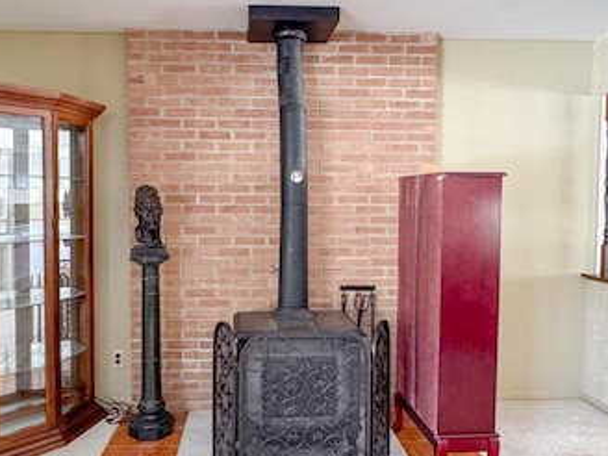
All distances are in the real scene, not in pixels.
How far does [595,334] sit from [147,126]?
3.14m

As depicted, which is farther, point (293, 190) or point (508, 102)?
point (508, 102)

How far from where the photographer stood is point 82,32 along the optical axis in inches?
124

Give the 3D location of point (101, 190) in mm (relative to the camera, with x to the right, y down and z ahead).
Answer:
(-1275, -239, 3198)

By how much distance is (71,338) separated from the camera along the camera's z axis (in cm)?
298

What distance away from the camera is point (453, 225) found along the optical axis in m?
2.41

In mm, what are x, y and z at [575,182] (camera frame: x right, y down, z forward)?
(1777, -304, 3608)

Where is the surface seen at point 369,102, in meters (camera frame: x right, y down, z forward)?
(0.40, -0.78, 3.29)

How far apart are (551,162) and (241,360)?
2.46m

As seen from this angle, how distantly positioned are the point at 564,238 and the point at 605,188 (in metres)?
0.41

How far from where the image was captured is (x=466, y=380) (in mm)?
2466

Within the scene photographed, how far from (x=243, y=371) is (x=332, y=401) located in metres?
0.45

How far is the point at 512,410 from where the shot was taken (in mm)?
3449

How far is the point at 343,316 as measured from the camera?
2765mm

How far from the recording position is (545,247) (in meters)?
3.60

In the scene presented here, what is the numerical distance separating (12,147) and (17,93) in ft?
0.90

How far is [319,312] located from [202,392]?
1007 mm

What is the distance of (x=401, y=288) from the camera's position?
3.09 meters

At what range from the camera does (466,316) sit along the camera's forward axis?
244 cm

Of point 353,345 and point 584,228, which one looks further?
point 584,228

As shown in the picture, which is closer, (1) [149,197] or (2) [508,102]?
(1) [149,197]
